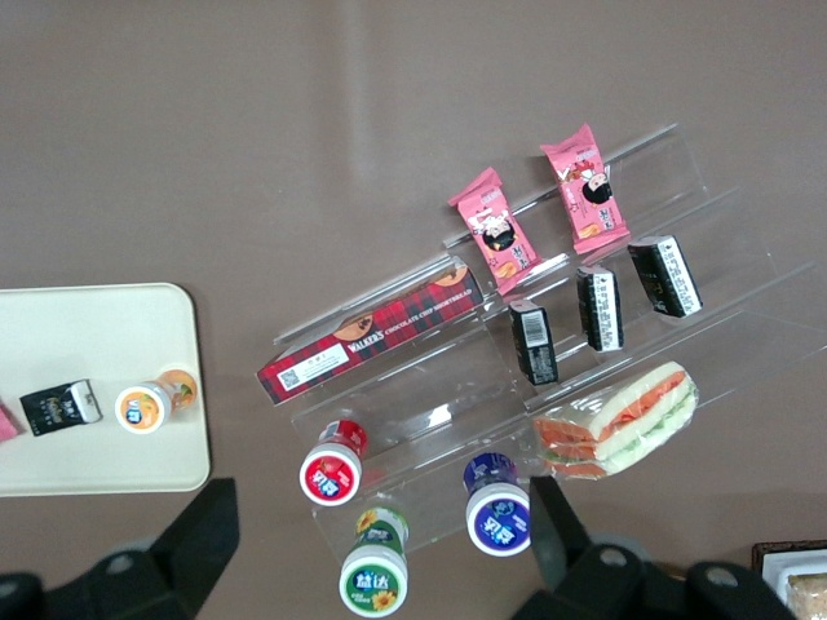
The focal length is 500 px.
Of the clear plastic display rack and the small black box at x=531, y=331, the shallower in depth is the small black box.
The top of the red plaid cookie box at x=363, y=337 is 0.113 metres above the table.
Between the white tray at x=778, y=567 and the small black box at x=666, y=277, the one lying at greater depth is the white tray.
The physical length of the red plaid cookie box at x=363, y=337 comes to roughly 0.235 metres.
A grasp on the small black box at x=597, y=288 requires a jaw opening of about 0.034 metres.
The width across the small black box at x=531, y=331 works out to 0.033 metres.
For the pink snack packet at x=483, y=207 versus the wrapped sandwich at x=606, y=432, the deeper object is the pink snack packet.
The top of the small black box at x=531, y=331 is 0.142 metres above the table.
